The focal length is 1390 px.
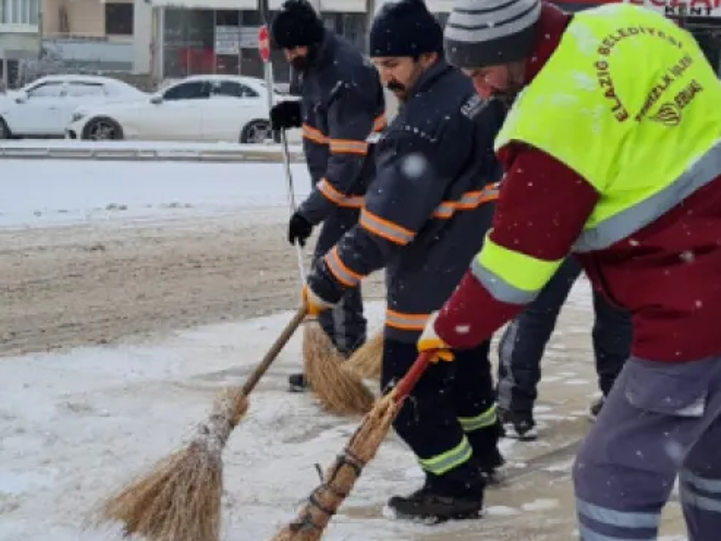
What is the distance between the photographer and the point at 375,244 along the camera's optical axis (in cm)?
462

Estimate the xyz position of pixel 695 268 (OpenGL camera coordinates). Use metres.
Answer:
(0.75, 0.00, -3.10)

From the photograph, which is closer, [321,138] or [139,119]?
[321,138]

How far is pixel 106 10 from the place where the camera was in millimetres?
45697

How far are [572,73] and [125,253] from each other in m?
8.41

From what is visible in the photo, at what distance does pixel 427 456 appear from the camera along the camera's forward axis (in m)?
4.69

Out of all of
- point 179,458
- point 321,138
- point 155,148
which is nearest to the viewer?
point 179,458

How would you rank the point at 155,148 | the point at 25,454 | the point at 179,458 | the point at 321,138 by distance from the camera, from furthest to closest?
the point at 155,148 > the point at 321,138 > the point at 25,454 > the point at 179,458

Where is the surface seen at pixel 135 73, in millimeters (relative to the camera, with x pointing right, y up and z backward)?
(-6095, 5318, -38198)

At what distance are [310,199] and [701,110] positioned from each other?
3030 mm

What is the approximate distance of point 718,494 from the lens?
355 cm

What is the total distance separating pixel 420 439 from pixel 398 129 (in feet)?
3.40

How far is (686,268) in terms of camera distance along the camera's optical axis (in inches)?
122

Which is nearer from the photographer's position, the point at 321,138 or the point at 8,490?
the point at 8,490

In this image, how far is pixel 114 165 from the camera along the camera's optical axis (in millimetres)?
19607

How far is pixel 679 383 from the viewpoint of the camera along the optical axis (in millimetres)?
3117

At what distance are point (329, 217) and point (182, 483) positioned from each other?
2.22m

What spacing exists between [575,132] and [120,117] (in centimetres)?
2273

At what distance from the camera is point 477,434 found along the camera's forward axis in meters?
5.12

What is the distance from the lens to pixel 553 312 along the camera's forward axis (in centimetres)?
591

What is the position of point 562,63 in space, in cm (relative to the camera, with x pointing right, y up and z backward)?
(45, 46, -309)

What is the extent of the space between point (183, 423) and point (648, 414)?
10.0ft

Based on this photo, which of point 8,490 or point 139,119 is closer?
point 8,490
